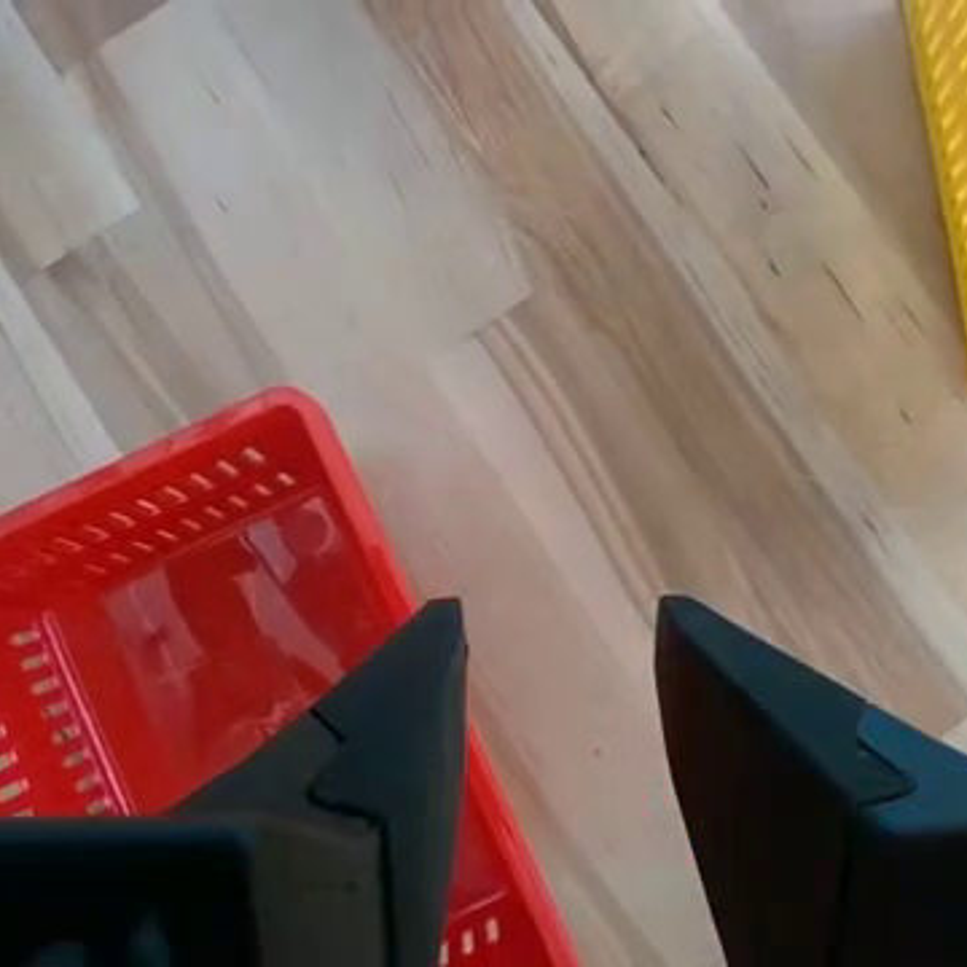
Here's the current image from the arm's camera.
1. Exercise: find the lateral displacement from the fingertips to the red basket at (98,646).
121 millimeters left
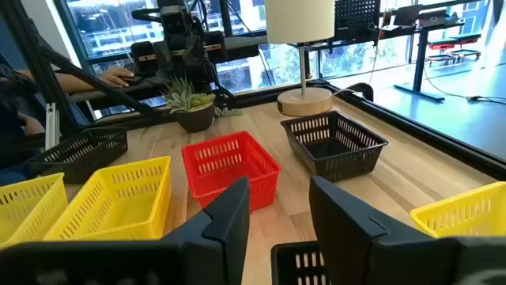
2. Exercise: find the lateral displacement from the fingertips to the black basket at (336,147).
135 millimeters right
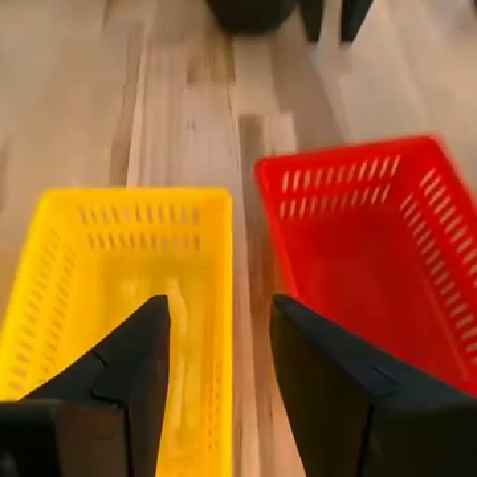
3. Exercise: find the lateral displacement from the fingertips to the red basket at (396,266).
130 millimeters right
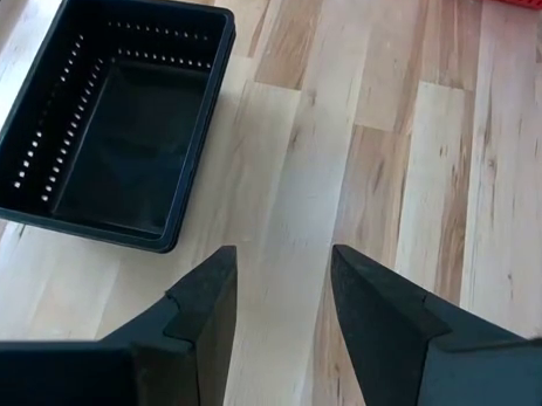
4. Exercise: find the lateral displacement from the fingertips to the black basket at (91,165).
129 millimeters left
